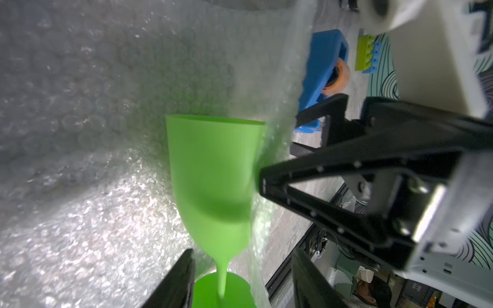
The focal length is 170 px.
vertical offset, wrist-cam image, gripper line to the green goblet at (210, 172)
[A] down 3.7 cm
[B] up 3.7 cm
B
how far left-right is the green goblet at (210, 172) relative to the hand
Left 1.8 cm
remaining gripper advance to the green goblet at (210, 172)?
[A] 9.4 cm
[B] 2.1 cm
[C] 4.4 cm
B
